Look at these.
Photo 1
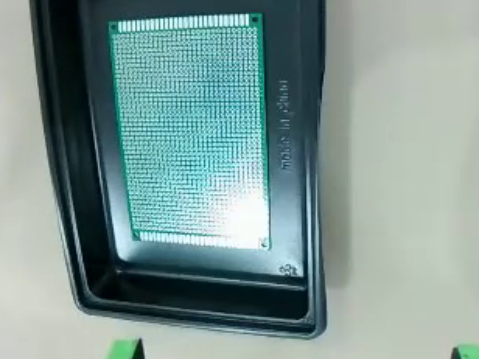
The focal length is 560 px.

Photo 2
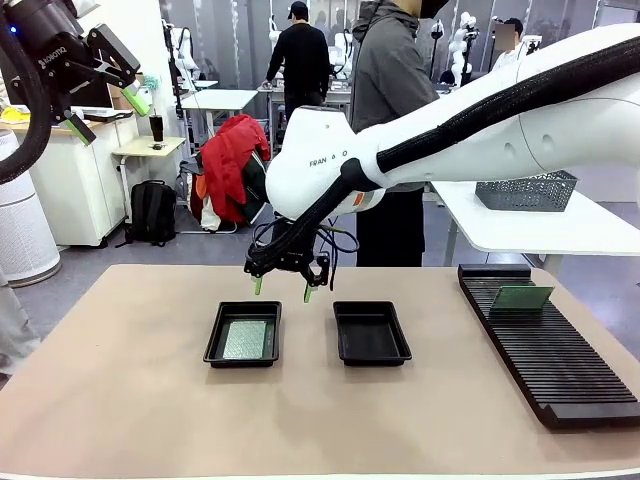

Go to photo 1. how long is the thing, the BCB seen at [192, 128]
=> ~118 millimetres
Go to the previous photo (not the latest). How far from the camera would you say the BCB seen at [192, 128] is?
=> ~273 millimetres
